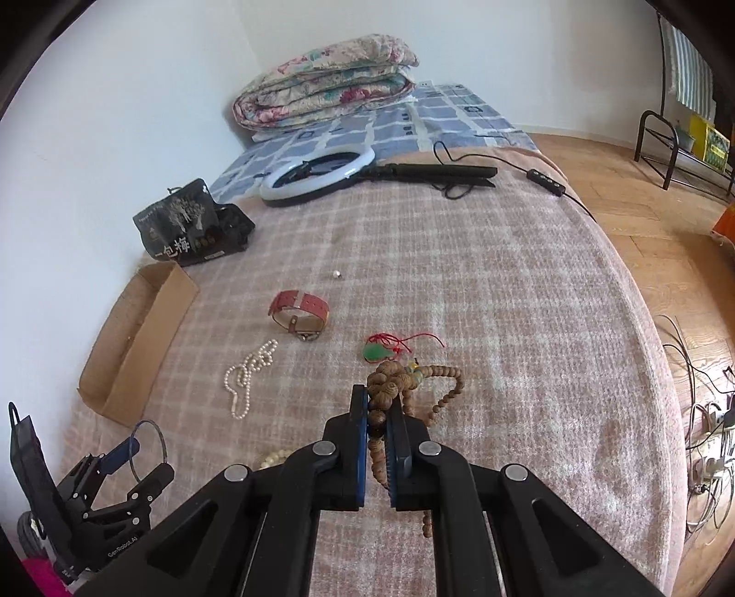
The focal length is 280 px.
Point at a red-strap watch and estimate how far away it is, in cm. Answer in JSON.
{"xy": [307, 326], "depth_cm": 29.2}
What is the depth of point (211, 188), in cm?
81.5
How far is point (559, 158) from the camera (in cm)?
98.2
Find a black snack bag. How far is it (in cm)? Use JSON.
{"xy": [184, 228], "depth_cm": 40.3}
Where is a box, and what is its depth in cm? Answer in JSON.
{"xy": [151, 328], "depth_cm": 30.7}
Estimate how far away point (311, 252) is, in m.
0.373
